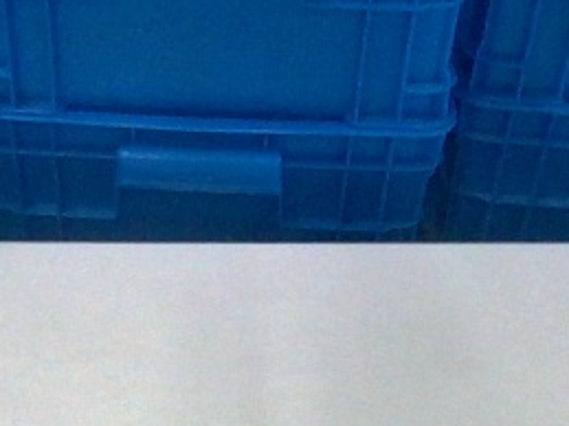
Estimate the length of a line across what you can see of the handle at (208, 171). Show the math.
True span: about 10.0 cm
Edge pixels: (116, 166), (279, 175)
Apparent span = sqrt((279 - 116)^2 + (175 - 166)^2) = 163 px
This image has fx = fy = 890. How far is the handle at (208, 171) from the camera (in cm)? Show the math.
Depth = focal length * true span / apparent span = 890 * 10.0 / 163 = 54.6 cm
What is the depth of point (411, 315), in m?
0.474
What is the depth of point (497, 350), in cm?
45.2
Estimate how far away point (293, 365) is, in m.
0.443
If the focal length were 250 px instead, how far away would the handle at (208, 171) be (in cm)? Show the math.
Depth = focal length * true span / apparent span = 250 * 10.0 / 163 = 15.3 cm
